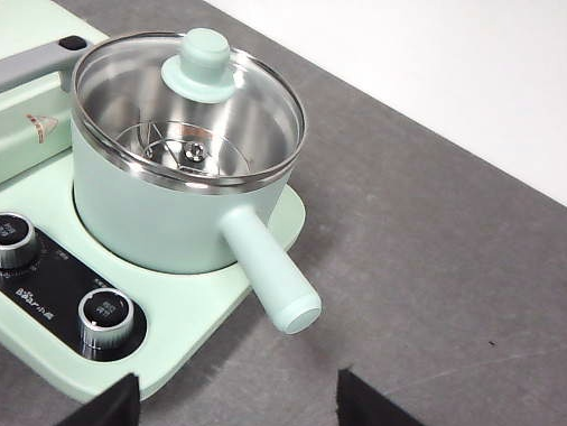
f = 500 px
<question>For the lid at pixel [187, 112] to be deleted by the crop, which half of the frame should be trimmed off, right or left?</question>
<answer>left</answer>
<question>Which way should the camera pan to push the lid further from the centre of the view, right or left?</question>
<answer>right</answer>
